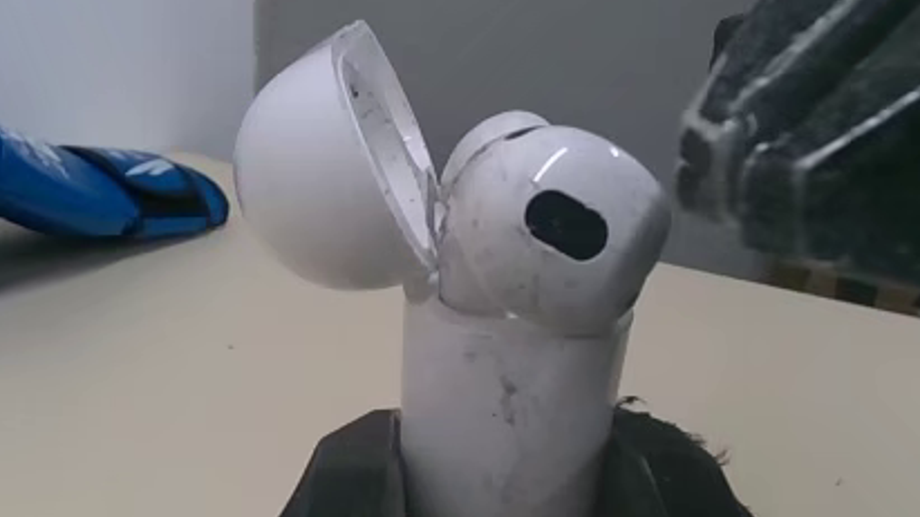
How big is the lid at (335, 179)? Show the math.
True size: about 2.0 cm
Opposite edges: (285, 69), (385, 287)
Size in the image = sqrt((385 - 285)^2 + (287 - 69)^2) = 240 px
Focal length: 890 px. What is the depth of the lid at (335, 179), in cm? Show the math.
Distance from the camera = focal length * true size / size in the image = 890 * 2.0 / 240 = 7.4 cm
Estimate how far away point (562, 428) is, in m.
0.077
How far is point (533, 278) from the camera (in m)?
0.069
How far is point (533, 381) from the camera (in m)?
0.075
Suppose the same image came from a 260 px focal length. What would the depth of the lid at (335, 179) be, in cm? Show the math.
Distance from the camera = focal length * true size / size in the image = 260 * 2.0 / 240 = 2.2 cm
